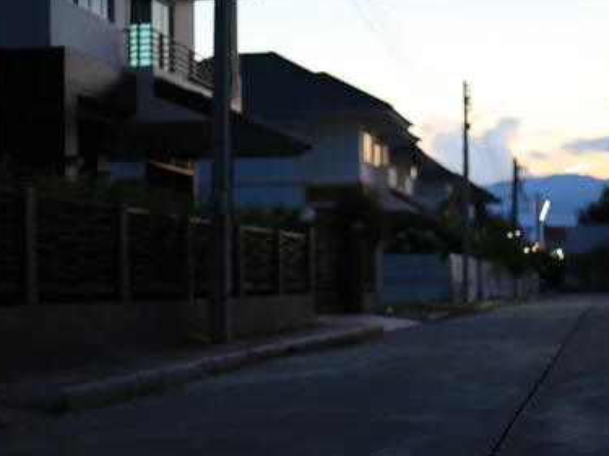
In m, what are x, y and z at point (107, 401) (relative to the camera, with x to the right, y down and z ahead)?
(-2.12, 1.88, 13.89)

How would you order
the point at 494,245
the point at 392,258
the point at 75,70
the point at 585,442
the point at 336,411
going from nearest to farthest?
1. the point at 585,442
2. the point at 336,411
3. the point at 75,70
4. the point at 392,258
5. the point at 494,245

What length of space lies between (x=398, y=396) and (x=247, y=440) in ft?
11.7

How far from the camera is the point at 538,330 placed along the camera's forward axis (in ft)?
95.5

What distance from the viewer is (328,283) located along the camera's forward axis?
36.0 meters

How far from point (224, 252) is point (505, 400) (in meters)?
8.38

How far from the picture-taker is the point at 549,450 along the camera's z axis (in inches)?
372

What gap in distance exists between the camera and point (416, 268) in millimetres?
55849

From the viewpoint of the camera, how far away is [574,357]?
763 inches

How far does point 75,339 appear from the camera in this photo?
659 inches

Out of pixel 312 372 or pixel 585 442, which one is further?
pixel 312 372

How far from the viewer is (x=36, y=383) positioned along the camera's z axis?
45.5ft

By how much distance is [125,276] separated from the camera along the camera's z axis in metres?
18.4

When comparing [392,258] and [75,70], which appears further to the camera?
[392,258]

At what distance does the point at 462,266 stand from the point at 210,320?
129 ft

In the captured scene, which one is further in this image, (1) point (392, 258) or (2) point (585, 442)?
(1) point (392, 258)

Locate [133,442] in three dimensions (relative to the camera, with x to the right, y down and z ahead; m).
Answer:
(-1.39, 1.76, 10.51)

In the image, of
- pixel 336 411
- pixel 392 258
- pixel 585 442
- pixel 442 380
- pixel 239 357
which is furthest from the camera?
pixel 392 258

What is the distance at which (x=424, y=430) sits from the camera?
10.7m

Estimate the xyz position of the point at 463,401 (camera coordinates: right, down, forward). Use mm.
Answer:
(1626, 1777, 12977)

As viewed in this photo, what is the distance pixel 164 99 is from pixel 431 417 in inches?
634

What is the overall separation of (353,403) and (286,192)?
38.5 meters

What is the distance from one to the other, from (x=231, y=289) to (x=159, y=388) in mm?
6677
